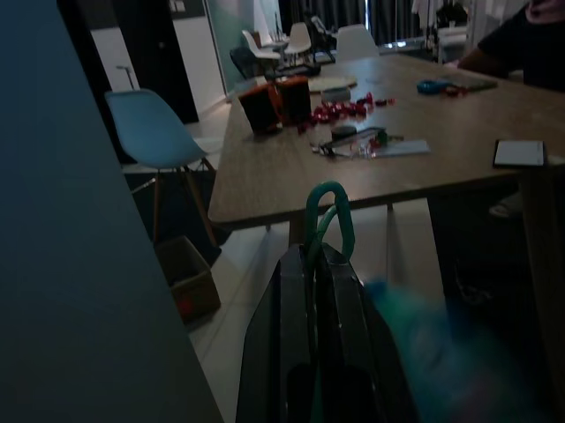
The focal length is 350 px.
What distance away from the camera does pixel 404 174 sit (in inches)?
18.99

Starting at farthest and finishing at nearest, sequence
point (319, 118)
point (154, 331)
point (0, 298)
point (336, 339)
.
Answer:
point (319, 118), point (154, 331), point (0, 298), point (336, 339)

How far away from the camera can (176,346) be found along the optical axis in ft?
1.673

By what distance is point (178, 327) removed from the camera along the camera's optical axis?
51.8 centimetres

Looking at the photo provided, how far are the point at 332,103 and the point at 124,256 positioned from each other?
0.623 m

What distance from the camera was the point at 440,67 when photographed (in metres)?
1.080

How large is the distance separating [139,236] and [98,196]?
0.080 meters

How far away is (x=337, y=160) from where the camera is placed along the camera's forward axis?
56.5 centimetres

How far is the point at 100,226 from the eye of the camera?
0.377 meters

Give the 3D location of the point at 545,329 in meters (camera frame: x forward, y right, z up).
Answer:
(0.692, 0.514, -0.227)

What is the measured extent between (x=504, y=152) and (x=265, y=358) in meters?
0.531

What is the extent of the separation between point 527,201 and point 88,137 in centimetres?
68.9

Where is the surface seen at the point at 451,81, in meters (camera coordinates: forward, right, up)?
(0.879, 0.419, 0.331)

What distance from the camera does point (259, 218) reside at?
0.450 metres

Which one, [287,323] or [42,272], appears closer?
[287,323]

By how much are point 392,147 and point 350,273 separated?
0.524 metres

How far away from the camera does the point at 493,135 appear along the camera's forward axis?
554 mm

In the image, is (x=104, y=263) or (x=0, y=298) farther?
(x=104, y=263)

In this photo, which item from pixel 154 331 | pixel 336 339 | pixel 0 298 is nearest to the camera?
pixel 336 339

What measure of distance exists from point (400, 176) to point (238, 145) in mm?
359

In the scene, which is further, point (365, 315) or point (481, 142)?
point (481, 142)

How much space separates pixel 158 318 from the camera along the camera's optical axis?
0.473m

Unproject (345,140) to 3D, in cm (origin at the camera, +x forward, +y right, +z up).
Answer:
(62.5, 10.9, 12.9)
